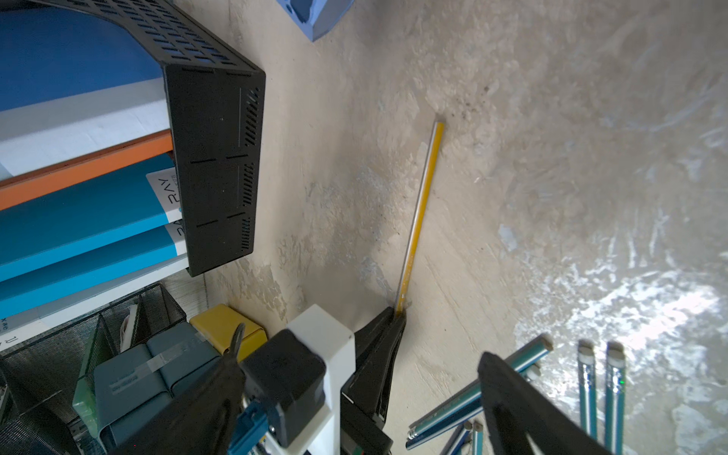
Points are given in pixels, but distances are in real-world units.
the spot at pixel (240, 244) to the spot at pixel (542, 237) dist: 36.6 centimeters
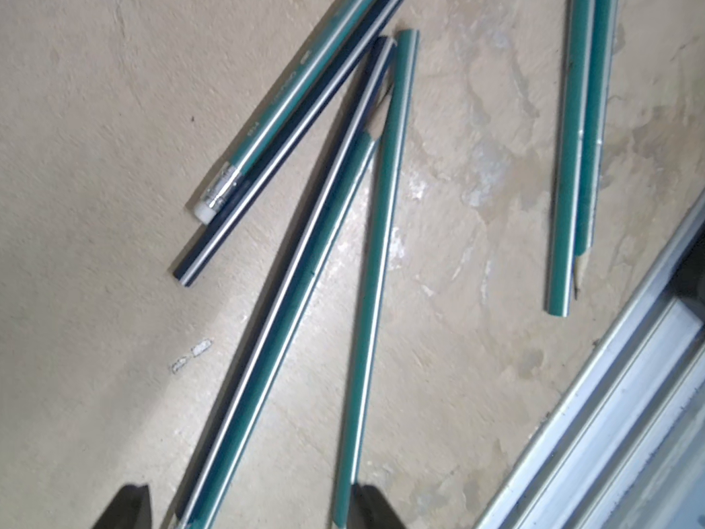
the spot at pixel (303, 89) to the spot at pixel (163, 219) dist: 5.9 centimeters
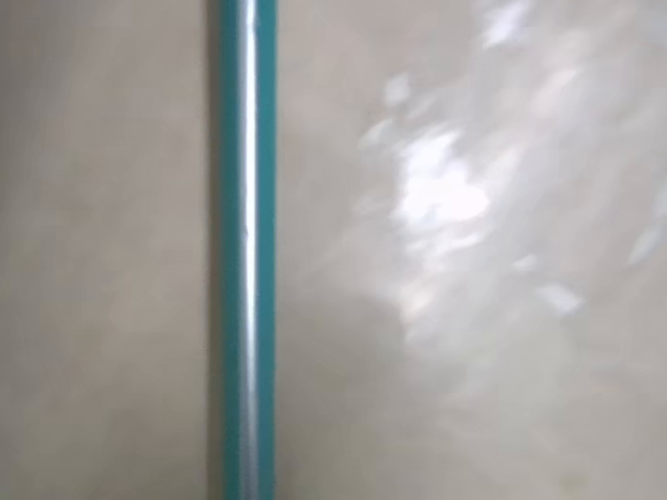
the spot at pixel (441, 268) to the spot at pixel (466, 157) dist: 1.4 centimeters
